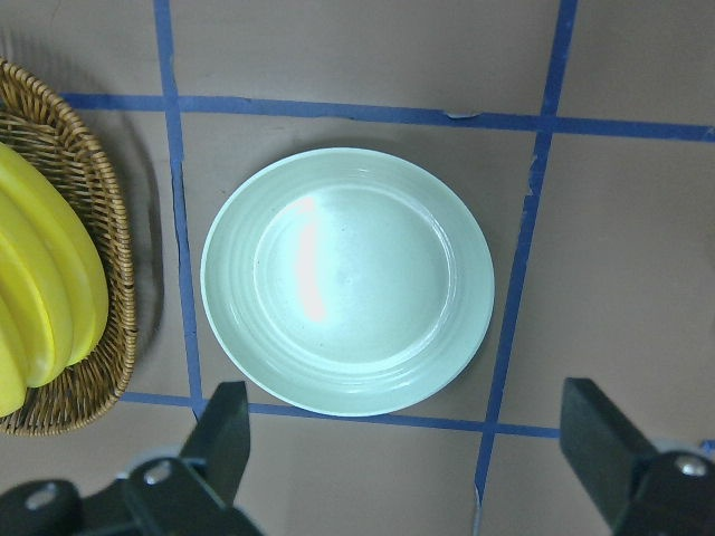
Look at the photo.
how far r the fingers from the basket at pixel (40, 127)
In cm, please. Close to 31 cm.
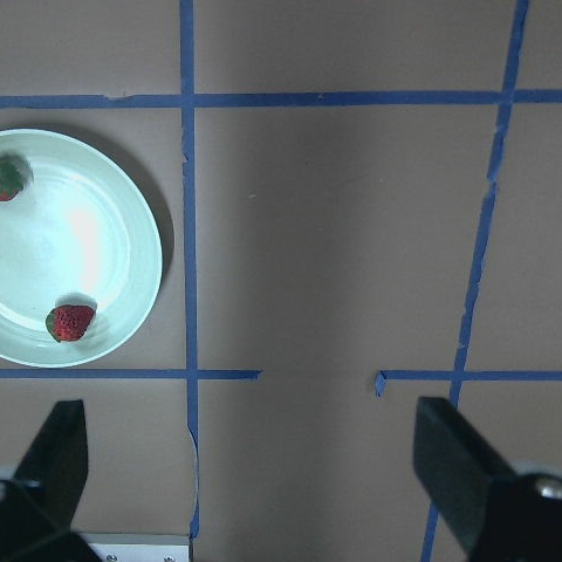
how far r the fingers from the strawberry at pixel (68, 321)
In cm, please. Close to 32 cm.
